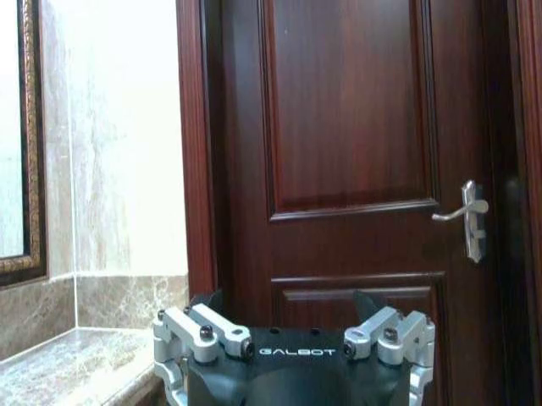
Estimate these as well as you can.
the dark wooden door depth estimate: 70.8 cm
